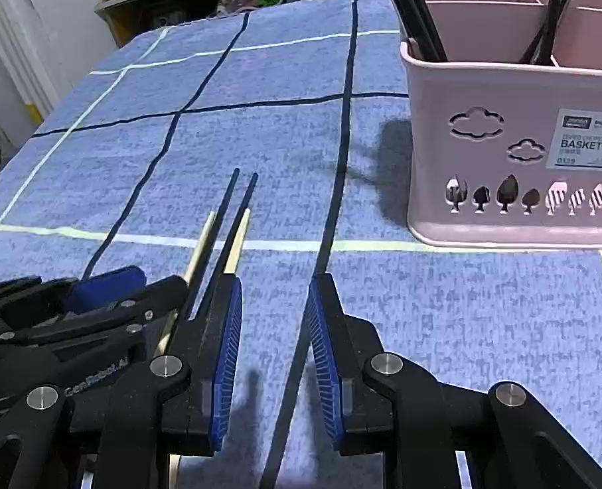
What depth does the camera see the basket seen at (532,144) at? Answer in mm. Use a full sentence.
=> Along the camera's viewing axis, the basket seen at (532,144) is 162 mm out.
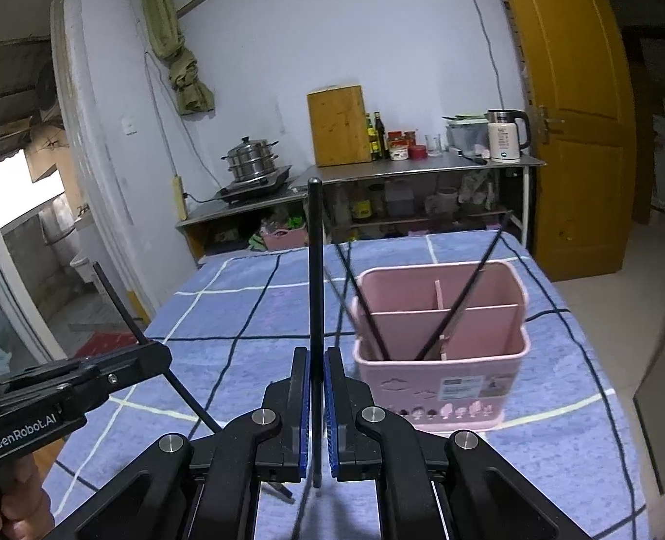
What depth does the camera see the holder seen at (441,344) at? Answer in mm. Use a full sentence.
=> Along the camera's viewing axis, the holder seen at (441,344) is 237 mm out.
